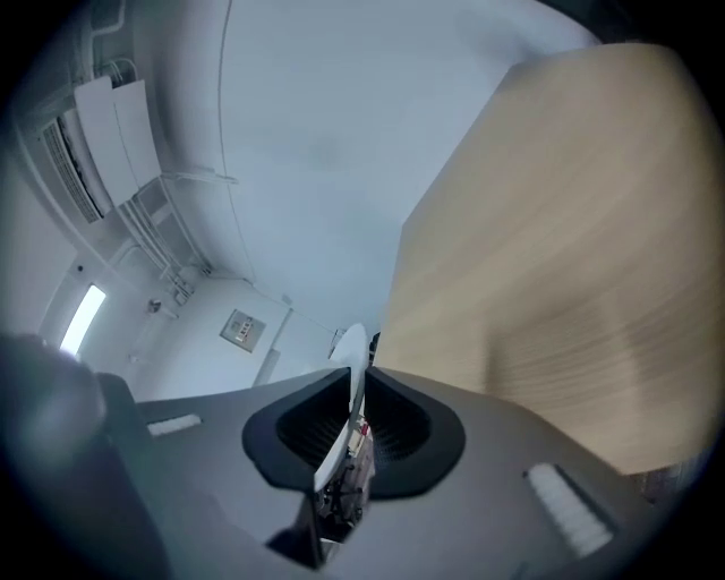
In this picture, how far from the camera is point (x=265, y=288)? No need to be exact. ~2.12m
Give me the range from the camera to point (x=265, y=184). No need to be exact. ~0.93m
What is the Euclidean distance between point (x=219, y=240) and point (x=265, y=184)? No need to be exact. ~1.16m
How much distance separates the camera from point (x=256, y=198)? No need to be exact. ~1.04m
